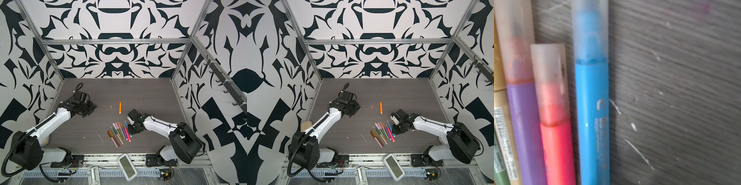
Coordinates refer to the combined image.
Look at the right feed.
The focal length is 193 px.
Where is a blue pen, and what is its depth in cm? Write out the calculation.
Pixel: (592, 122)
Edge pixels: (576, 103), (609, 103)
Size in pixels = 609 - 576 = 33 px
Real size ≈ 1.5 cm
Distance = focal length * real size / size in pixels = 193 * 1.5 / 33 = 8.8 cm
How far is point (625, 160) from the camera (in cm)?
10.3
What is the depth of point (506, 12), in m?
0.083
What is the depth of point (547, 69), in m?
0.085
